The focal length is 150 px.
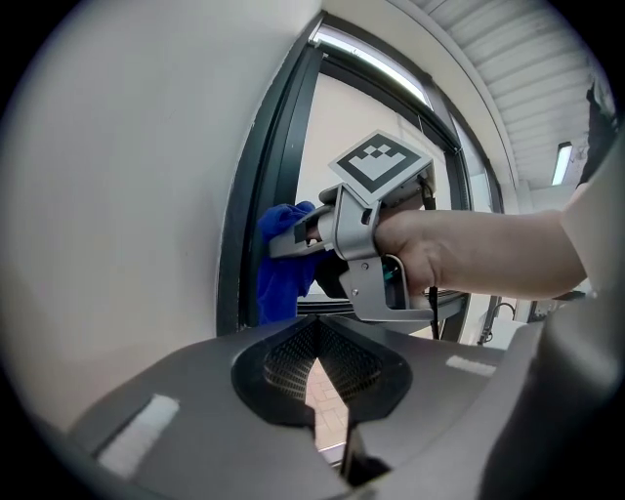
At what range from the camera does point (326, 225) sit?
0.140 meters

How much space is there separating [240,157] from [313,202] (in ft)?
0.594

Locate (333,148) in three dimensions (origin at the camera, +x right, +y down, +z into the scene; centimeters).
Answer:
(4.8, -26.2, 34.8)

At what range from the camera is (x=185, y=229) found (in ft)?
0.489

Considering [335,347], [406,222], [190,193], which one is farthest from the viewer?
[190,193]

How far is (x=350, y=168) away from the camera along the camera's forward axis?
0.407ft

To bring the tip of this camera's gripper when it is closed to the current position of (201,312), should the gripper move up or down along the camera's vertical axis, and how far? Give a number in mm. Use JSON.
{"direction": "down", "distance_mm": 33}

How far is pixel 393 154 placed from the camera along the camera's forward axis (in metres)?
0.112

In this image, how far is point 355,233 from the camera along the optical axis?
4.64 inches

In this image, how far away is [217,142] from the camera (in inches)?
6.12

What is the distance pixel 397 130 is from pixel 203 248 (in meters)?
0.724

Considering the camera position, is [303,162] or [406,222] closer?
[406,222]

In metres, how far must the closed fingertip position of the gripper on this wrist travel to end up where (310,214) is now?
0.094

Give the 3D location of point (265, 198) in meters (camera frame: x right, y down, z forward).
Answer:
(-0.078, -0.076, 0.216)

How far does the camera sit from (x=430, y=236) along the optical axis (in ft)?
0.366

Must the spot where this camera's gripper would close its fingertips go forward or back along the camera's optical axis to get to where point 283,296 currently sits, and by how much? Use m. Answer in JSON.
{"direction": "forward", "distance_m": 0.048}

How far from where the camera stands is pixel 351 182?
0.121 m

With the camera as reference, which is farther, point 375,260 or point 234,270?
point 234,270

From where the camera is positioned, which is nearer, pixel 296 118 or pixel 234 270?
pixel 234 270

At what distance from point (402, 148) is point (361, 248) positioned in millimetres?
102

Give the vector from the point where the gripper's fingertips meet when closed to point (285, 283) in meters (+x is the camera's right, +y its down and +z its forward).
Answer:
(-0.042, -0.011, 0.055)

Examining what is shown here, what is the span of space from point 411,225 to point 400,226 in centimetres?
1.0

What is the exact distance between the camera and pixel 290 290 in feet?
0.526

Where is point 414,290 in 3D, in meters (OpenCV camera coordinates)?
(0.091, 0.040, 0.118)

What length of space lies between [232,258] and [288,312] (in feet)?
0.351

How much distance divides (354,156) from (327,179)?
23.1cm

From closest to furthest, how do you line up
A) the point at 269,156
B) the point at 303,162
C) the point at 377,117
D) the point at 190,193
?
the point at 190,193
the point at 269,156
the point at 303,162
the point at 377,117
